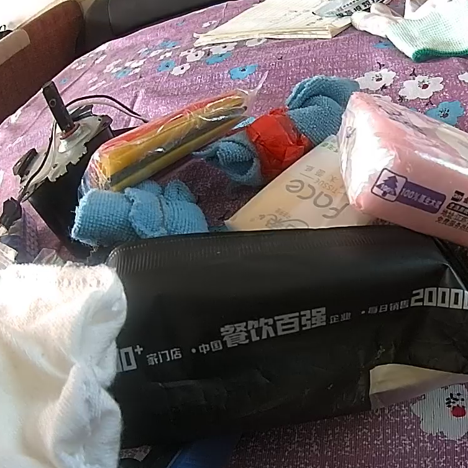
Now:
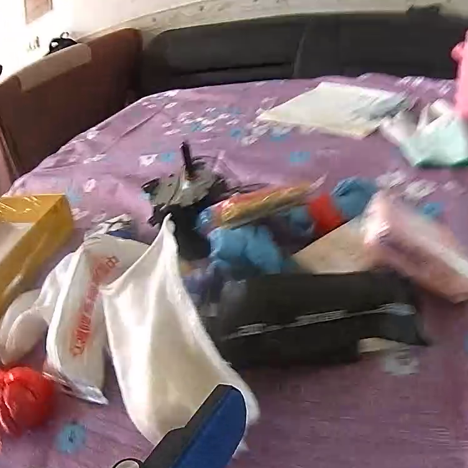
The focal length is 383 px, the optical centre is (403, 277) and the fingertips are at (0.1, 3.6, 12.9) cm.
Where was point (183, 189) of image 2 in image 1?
[59, 153]
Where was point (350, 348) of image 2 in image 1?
[353, 389]
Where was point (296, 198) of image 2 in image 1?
[223, 119]
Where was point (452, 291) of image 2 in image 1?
out of view
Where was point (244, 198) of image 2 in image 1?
[129, 137]
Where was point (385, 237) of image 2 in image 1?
[384, 166]
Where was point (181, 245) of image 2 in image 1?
[65, 236]
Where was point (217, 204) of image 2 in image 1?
[87, 162]
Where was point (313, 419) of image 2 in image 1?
out of view
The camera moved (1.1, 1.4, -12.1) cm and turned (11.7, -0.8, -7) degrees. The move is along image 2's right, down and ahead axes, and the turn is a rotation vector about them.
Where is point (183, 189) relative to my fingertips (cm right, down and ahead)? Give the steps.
Match in image 1: (59, 153)
Lens distortion: too large to triangulate
Estimated depth ≈ 25.2 cm
Right of the camera ≈ -16.8 cm
Down from the camera ≈ -6.8 cm
Offset = (right, down, depth) - fingertips = (-16.8, -6.8, 25.2) - (0.1, 3.6, 12.9) = (-16.9, -10.4, 12.3) cm
Between the fingers? no
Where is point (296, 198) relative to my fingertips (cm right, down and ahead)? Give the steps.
Match in image 1: (223, 119)
Lens distortion: too large to triangulate
Estimated depth ≈ 27.8 cm
Right of the camera ≈ -8.1 cm
Down from the camera ≈ -6.0 cm
Offset = (right, down, depth) - fingertips = (-8.1, -6.0, 27.8) - (0.1, 3.6, 12.9) = (-8.2, -9.6, 14.9) cm
Between the fingers? no
